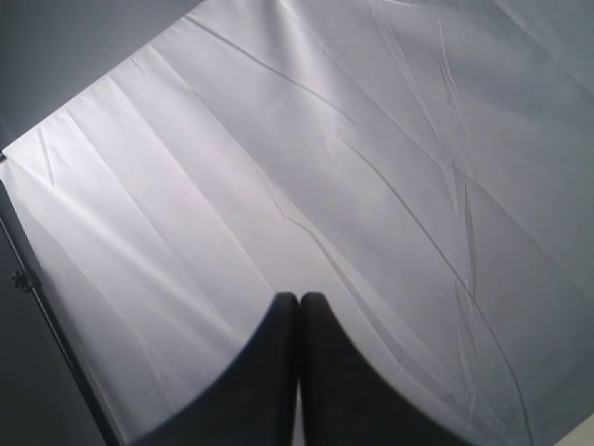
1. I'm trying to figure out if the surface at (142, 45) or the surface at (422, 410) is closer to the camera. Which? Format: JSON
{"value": "surface at (422, 410)"}
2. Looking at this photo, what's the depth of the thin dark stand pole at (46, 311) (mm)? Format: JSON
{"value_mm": 901}
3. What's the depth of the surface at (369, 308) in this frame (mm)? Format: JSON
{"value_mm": 801}
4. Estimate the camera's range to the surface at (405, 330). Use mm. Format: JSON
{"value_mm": 787}
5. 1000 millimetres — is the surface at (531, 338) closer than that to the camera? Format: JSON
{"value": true}
